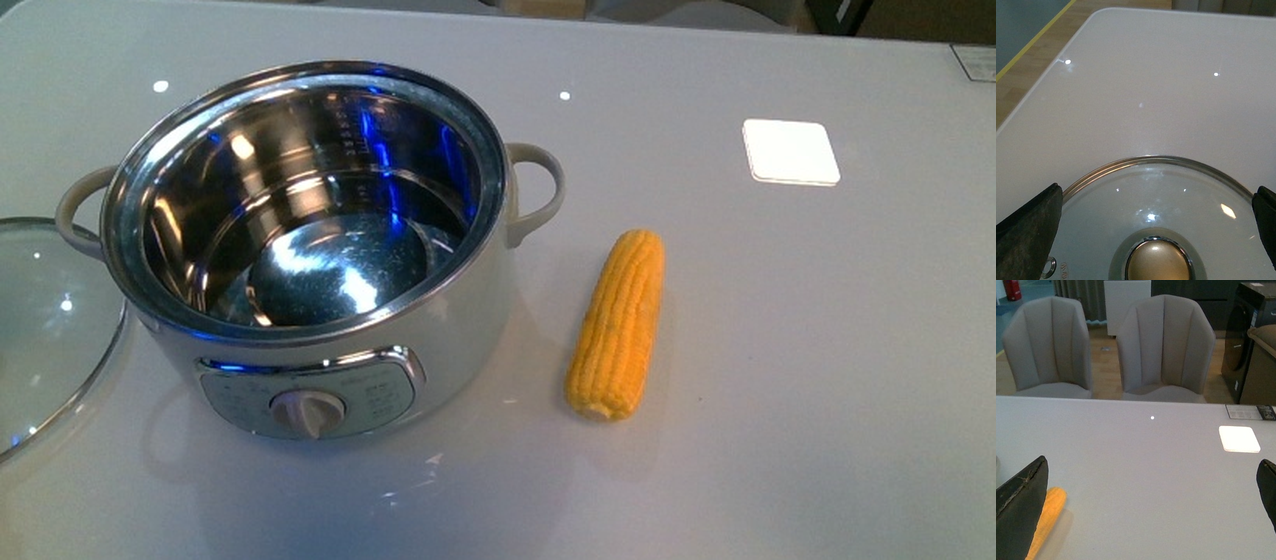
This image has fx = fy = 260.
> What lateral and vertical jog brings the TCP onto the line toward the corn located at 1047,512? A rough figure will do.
Correction is 148 mm to the left and 290 mm down.
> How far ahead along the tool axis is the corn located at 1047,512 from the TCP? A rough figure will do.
Close to 203 mm.
